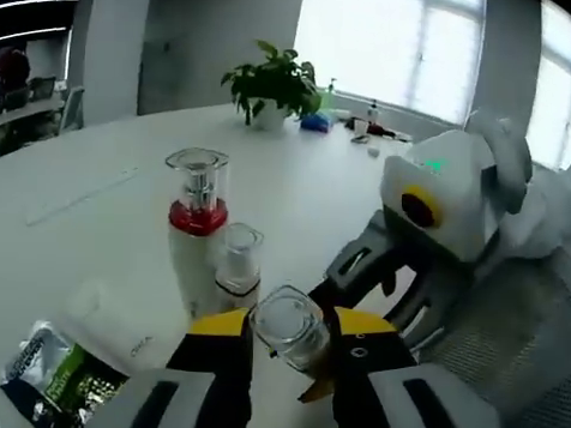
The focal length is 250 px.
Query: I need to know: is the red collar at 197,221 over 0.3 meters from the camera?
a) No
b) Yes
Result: a)
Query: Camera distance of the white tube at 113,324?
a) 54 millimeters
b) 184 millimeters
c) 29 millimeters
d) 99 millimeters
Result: b)
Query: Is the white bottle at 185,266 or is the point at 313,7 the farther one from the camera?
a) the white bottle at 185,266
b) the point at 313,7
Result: b)
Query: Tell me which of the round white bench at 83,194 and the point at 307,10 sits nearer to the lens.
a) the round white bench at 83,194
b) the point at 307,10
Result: a)
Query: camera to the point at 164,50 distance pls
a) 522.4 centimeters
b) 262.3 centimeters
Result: b)
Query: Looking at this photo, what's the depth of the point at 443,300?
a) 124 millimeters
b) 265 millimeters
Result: a)
